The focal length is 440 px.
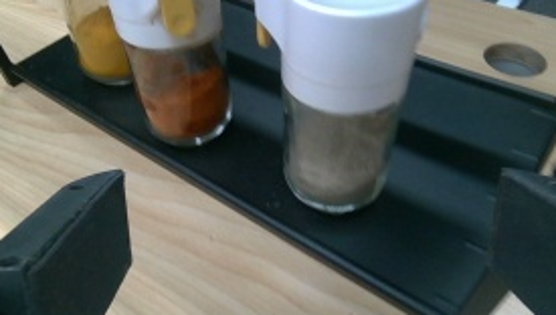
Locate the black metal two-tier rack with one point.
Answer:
(403, 229)

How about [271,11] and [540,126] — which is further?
[540,126]

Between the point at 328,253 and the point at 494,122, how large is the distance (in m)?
0.160

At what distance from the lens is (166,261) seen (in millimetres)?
255

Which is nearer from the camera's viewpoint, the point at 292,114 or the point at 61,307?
the point at 61,307

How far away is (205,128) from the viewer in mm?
283

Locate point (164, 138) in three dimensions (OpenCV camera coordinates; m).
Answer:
(-0.075, -0.013, 0.288)

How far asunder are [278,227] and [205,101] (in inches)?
3.48

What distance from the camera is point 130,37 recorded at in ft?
0.763

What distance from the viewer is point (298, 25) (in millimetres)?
175

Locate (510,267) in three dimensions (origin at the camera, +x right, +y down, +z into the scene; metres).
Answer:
(0.048, 0.023, 0.092)

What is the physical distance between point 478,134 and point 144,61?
0.721 feet

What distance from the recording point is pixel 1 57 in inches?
13.90

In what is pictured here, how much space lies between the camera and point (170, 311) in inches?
9.23

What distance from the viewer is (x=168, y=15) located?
209mm

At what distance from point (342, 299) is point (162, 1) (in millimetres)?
177

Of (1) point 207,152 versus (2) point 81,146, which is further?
(2) point 81,146

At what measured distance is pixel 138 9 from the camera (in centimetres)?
21.6
